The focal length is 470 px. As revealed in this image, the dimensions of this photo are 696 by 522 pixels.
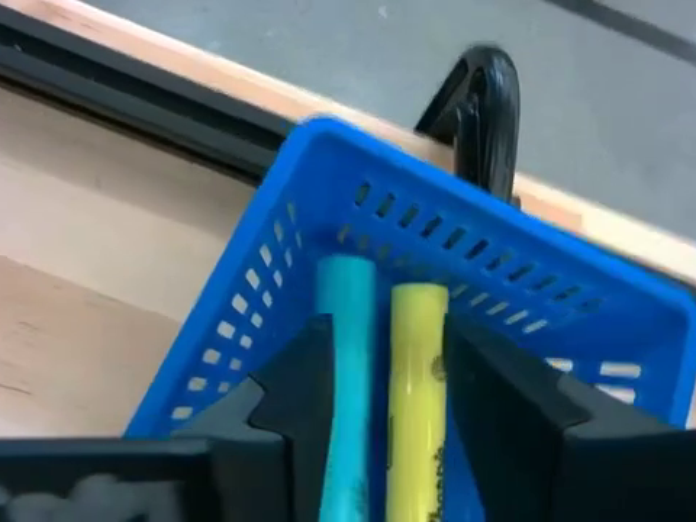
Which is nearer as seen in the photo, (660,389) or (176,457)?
(176,457)

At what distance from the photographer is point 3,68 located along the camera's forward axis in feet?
0.487

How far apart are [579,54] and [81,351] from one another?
125.9 cm

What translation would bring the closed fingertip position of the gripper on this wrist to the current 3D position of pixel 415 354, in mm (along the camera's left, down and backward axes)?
(-6, 7, -17)

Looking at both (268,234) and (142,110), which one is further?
(142,110)

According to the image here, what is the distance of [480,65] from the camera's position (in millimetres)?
154

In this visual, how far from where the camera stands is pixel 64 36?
15.0cm

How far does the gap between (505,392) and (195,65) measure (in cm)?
15.4

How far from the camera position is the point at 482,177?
0.498 ft

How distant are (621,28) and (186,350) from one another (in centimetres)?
140.7

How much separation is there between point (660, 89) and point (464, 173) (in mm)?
1272

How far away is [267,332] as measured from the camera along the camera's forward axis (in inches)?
5.80

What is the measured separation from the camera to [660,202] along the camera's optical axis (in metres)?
1.025

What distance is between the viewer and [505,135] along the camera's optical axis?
0.151 metres

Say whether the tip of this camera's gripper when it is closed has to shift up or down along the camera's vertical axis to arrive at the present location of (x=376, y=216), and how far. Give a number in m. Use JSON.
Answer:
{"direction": "up", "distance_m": 0.030}

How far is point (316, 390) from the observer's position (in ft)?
0.252

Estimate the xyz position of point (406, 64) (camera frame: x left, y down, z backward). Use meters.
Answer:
(-0.129, -0.431, -1.026)

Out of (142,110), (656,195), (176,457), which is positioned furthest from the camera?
(656,195)

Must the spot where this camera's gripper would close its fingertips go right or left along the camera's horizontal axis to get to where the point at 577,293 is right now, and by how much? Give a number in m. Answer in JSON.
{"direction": "right", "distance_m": 0.052}

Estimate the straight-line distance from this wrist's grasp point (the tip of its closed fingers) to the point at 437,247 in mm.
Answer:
39

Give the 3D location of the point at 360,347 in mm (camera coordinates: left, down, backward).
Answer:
(-3, 22, -123)

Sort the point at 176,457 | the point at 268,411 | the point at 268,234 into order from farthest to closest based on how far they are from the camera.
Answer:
the point at 268,234 > the point at 268,411 > the point at 176,457

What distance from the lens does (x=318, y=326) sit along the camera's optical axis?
3.81 inches

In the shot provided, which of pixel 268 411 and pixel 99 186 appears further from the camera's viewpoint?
pixel 99 186

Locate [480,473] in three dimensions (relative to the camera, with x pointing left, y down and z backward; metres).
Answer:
(-0.024, 0.039, -0.085)

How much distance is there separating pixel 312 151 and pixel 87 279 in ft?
0.318

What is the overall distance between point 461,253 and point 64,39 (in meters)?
0.142
